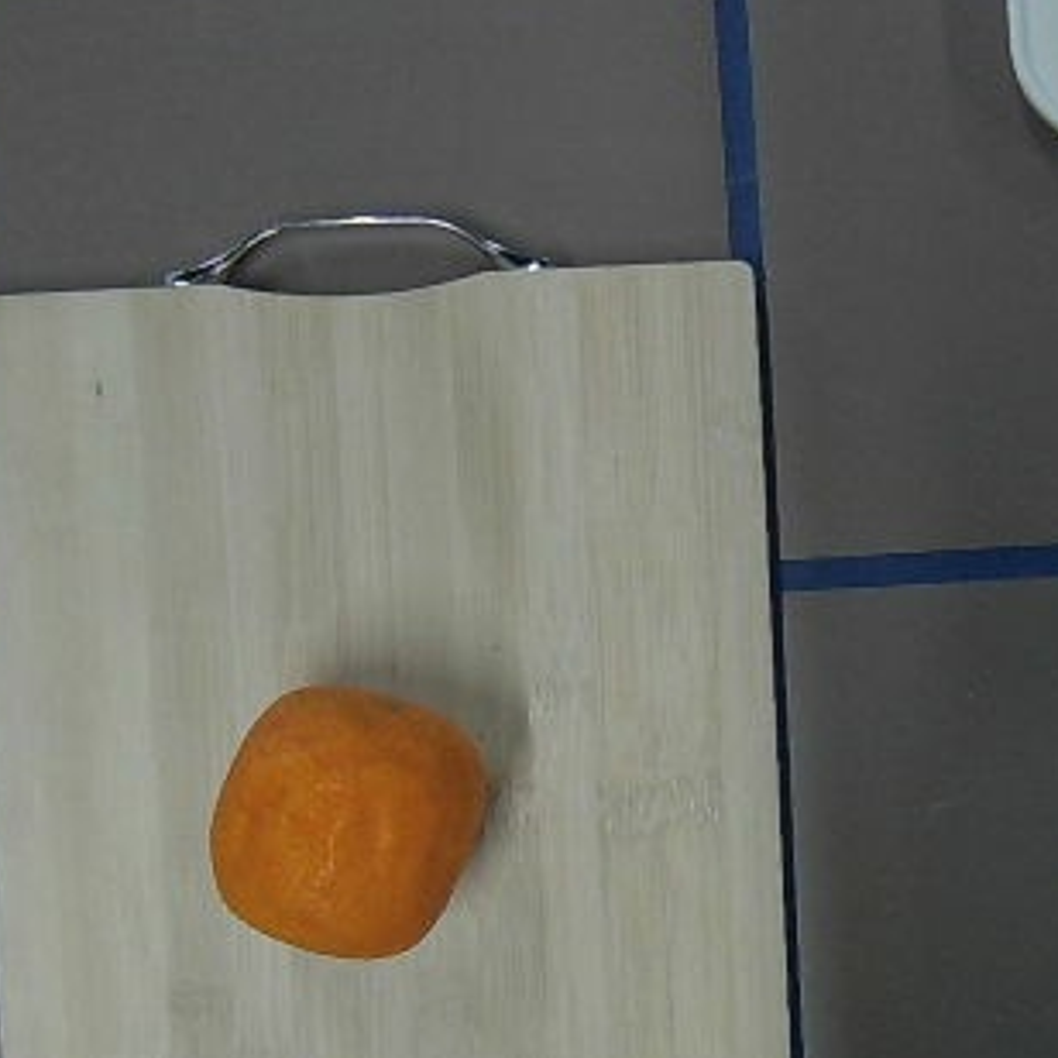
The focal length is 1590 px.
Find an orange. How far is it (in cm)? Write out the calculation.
Position in the image: (352, 805)
Edge pixels: (296, 946), (396, 698)
Span in pixels = √((396 − 296)² + (946 − 698)²) = 267 px
Physical span ≈ 7.6 cm
Depth = focal length × physical span / span in pixels = 1590 × 7.6 / 267 = 45.3 cm
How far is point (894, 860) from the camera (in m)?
0.507
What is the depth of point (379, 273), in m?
0.498
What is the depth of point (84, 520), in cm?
50.0
